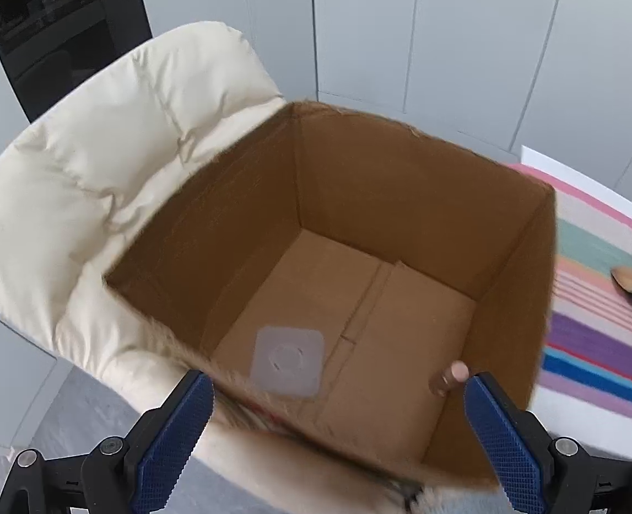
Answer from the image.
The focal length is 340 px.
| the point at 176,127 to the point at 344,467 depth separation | 18.5cm. |
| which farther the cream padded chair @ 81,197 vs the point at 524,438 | The cream padded chair @ 81,197. |
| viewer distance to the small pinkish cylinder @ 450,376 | 32.3cm. |
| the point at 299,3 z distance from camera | 104.7cm. |
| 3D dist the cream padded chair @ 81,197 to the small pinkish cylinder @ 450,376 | 46.2cm. |
